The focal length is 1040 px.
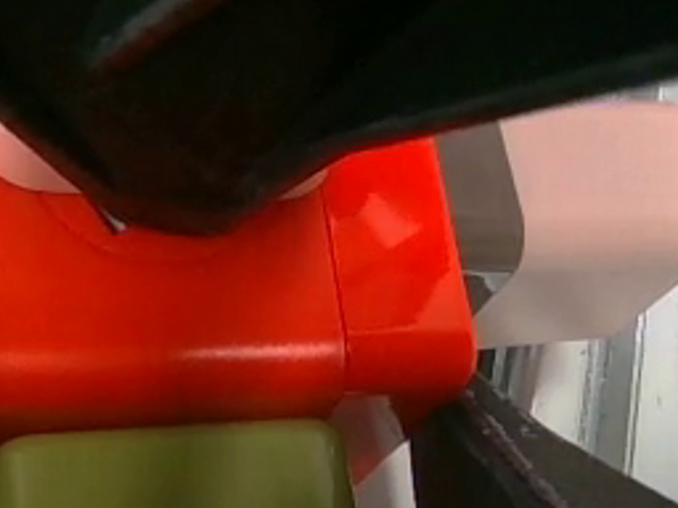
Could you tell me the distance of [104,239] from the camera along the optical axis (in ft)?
0.39

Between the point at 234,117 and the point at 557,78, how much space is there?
0.095 ft

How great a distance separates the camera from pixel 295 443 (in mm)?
124

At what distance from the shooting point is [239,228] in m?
0.12

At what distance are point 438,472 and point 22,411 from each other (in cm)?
5.0

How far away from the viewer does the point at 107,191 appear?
9.8 centimetres

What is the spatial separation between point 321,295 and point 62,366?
0.03 m

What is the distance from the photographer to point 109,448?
0.12m

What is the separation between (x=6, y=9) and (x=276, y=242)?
61 millimetres

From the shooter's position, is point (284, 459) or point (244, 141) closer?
point (244, 141)

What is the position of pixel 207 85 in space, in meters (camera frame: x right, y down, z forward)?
(-0.010, -0.013, 0.078)

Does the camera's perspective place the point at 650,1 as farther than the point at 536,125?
No

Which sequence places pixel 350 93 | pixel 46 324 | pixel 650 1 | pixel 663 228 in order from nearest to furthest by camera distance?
pixel 650 1 → pixel 350 93 → pixel 46 324 → pixel 663 228

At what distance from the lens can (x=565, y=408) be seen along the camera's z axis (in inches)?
7.23

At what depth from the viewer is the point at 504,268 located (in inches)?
5.72

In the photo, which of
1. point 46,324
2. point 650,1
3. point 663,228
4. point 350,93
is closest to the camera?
point 650,1

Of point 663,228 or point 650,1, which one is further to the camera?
point 663,228

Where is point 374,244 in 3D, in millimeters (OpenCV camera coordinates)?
(4, -1, 127)

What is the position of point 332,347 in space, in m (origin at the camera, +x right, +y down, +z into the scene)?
(-0.001, 0.011, 0.121)

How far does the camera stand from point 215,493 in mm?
121

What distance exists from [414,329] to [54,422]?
0.143 ft

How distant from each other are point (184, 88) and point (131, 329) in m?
0.05

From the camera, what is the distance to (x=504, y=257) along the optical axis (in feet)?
0.47
